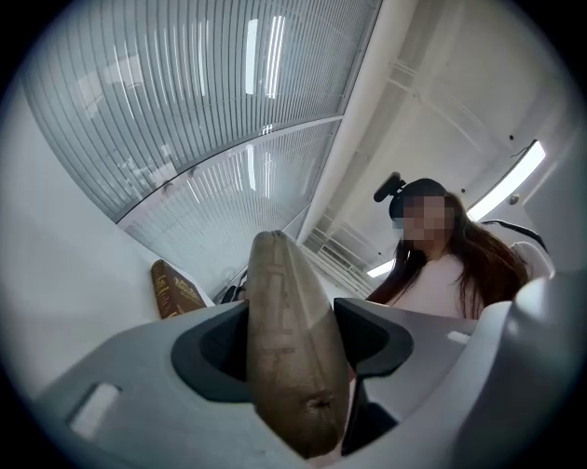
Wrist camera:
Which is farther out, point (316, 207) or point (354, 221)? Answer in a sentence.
I think point (354, 221).
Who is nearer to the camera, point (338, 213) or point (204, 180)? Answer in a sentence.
Point (204, 180) is closer to the camera.
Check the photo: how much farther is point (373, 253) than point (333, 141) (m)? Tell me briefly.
Just about 2.04 m.
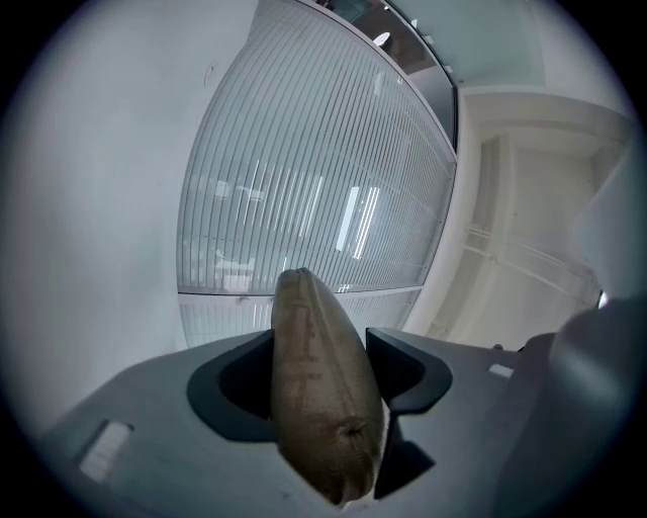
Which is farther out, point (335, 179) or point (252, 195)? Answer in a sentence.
I think point (335, 179).
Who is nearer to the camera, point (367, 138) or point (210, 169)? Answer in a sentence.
Point (210, 169) is closer to the camera.
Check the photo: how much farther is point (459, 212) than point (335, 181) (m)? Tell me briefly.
Just about 0.66 m.
